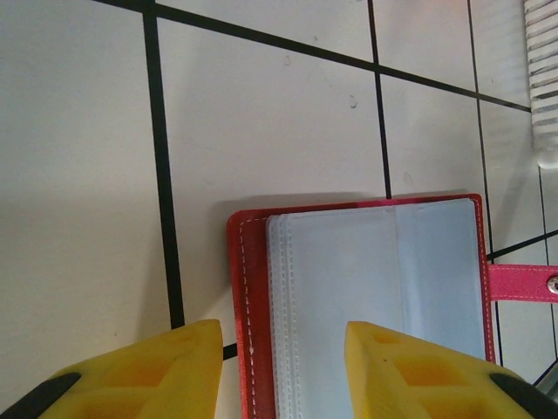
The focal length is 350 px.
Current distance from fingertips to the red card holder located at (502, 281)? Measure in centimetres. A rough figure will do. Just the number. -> 16
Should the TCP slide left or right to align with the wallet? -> right
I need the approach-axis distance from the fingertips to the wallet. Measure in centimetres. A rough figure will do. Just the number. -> 5
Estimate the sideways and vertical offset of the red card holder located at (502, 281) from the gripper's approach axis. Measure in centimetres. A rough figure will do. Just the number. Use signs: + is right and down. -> 13, 5
